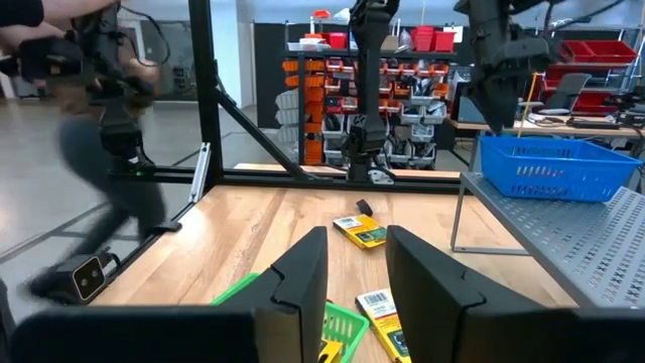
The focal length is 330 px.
What's the 3D distance the surface at (x=77, y=267) to the surface at (x=332, y=323) in centimeters? 31.6 cm
How far away does the surface at (x=77, y=267) sit from the point where this was shot in centimeters? 38.9 cm
Compute the depth of the surface at (x=622, y=101) in camera coordinates. Use centimeters. 272.7 cm
Is the surface at (x=121, y=295) nearer to the point the photo was taken from than the surface at (x=522, y=229)? no
Could you estimate how far the surface at (x=352, y=230) is from the camera in centimeters? 58.4 cm
Is it the case that the surface at (x=447, y=74) lies farther from the camera than the surface at (x=332, y=323)? yes
how far the surface at (x=121, y=295) from the surface at (x=447, y=74)
Use centimeters. 238.6 cm
